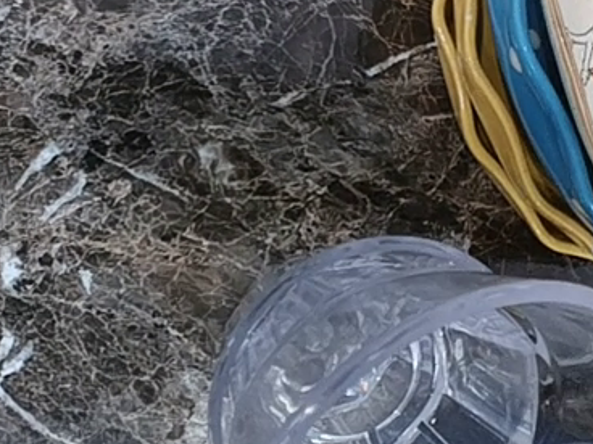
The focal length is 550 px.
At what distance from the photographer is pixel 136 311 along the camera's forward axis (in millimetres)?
198

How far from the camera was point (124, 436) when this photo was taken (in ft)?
0.65

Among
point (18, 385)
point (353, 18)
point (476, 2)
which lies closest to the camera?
point (476, 2)

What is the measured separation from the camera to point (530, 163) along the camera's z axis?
0.17 meters

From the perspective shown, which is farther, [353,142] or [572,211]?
[353,142]

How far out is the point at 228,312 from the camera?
205 millimetres

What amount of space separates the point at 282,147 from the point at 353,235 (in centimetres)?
4.4

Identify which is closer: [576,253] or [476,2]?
[476,2]

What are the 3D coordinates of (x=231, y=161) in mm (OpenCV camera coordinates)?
(-24, -23, 205)

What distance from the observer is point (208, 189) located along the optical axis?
0.667 feet

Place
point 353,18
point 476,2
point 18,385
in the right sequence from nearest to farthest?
point 476,2 → point 18,385 → point 353,18

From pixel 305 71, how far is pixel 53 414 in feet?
0.55

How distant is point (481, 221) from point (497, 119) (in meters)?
0.06

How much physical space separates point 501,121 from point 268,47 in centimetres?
9.3

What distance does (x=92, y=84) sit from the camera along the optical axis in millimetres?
195

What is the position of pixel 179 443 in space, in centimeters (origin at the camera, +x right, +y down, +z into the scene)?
(-4.5, 8.7, 20.1)

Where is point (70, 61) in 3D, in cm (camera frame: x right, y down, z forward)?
(-8.6, -6.1, 19.3)

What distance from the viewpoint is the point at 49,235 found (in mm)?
192

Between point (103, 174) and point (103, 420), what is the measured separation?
0.312 feet

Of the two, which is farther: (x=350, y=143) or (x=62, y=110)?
(x=350, y=143)

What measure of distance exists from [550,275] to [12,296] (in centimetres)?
22.6

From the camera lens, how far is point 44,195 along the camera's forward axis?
192mm

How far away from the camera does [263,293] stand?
20.7 cm
